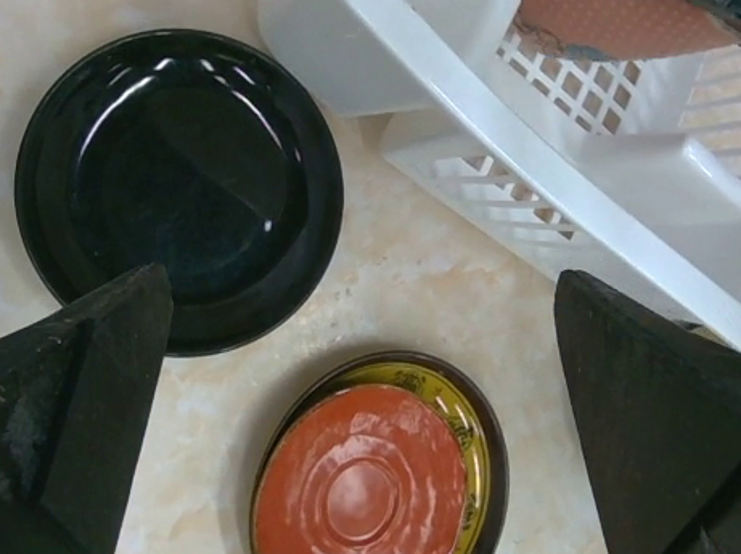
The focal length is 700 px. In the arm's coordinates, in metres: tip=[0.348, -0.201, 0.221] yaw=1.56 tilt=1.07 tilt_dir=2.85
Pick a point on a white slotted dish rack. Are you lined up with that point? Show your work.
White slotted dish rack: at (669, 175)
Going straight down, the gripper lands at: (164, 292)
Gap right in the picture ≈ 0.260 m
Gap up in the picture ≈ 0.066 m
Picture right, in the arm's axes = (cos(yaw), sin(yaw)) = (cos(1.56), sin(1.56)) = (0.011, 1.000)
Picture up, in the arm's axes = (-sin(yaw), cos(yaw)) = (-1.000, 0.011)
Move = gap right × picture right + gap up × picture up = 0.260 × (0.011, 1.000) + 0.066 × (-1.000, 0.011) = (-0.063, 0.261) m
Goal = tip + move = (0.348, -0.201) + (-0.063, 0.261) = (0.285, 0.060) m
Distance to move = √((-0.063)² + 0.261²) = 0.268 m
Lined up (within 0.02 m)? 0.268 ≥ 0.02, so no
